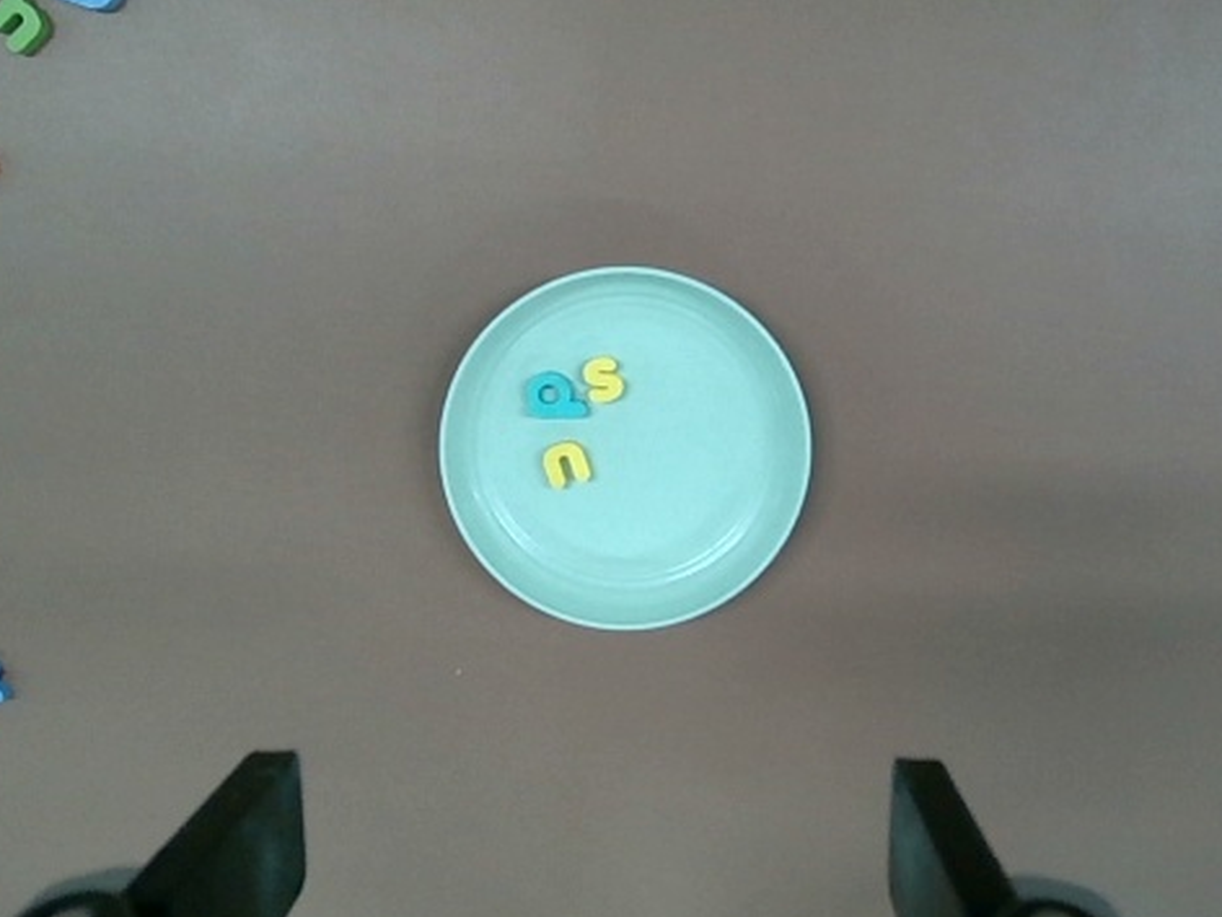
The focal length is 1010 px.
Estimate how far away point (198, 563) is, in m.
0.57
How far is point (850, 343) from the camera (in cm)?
55.1
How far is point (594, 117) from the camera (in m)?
0.53
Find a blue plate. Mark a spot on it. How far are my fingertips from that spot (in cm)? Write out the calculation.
Where the fingertips would meet: pixel (605, 780), depth ≈ 16.4 cm
Blue plate: pixel (633, 509), depth ≈ 56.3 cm
Forward = object depth - fingertip depth = 56.3 - 16.4 = 39.9 cm
Right of the fingertips ≈ -1.1 cm
Down from the fingertips ≈ -0.8 cm
Straight-line distance = √(forward² + right² + down²) = √(39.9² + (-1.1)² + (-0.8)²) = 39.9 cm
